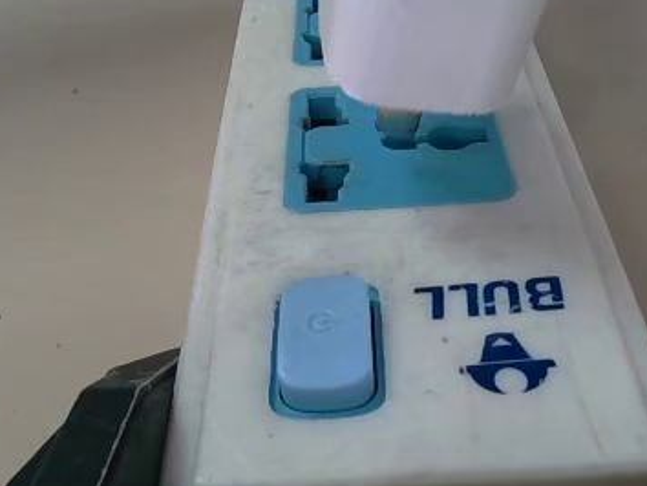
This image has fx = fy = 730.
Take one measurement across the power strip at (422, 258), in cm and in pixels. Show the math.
Actual size ≈ 5.7 cm
Edges: (183, 353), (591, 192)
Size in the image = √((591 - 183)² + (353 - 192)²) = 439 px
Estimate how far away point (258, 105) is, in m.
0.12
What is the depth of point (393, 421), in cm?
7.4
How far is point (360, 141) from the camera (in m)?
0.11
